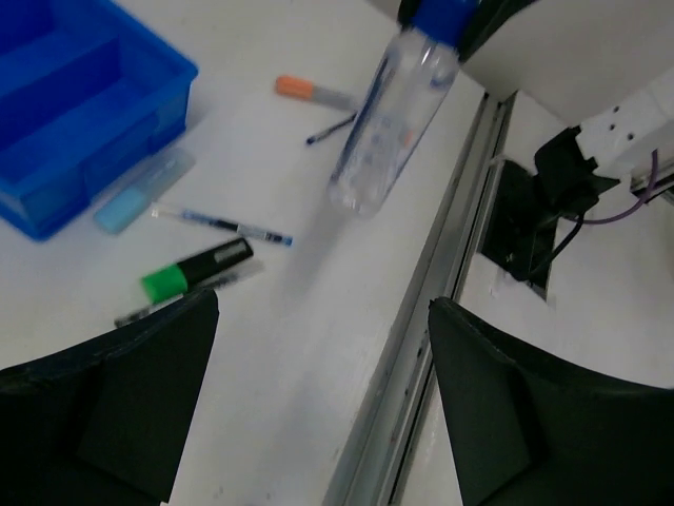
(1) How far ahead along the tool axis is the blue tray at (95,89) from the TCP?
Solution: roughly 0.310 meters
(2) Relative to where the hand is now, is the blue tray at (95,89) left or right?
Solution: left
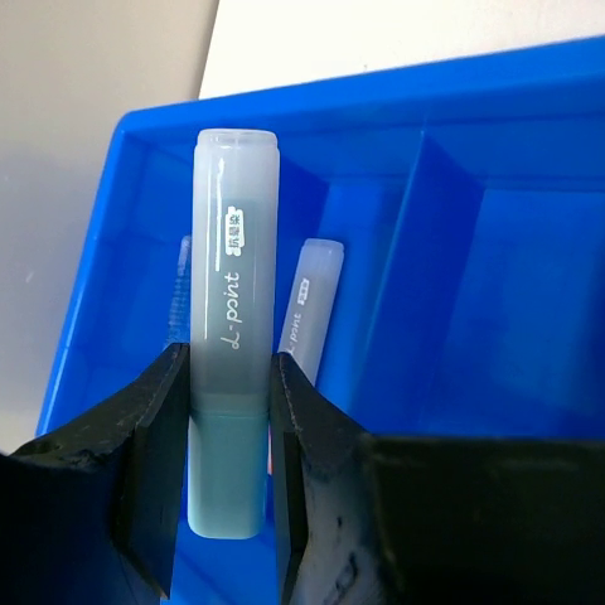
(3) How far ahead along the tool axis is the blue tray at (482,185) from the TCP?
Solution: roughly 0.083 meters
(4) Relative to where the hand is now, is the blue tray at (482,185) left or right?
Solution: right
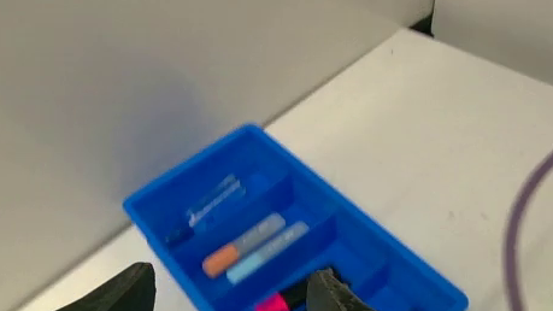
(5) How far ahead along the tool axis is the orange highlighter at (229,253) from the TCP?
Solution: roughly 0.254 meters
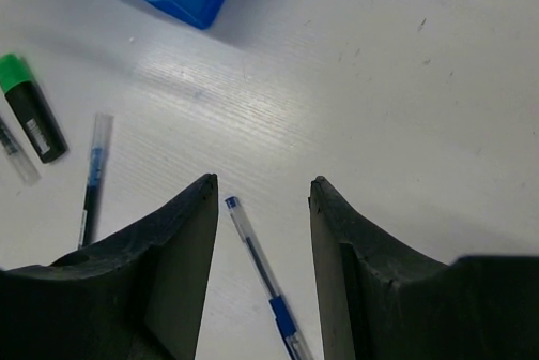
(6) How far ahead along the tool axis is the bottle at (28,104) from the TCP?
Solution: roughly 0.173 meters
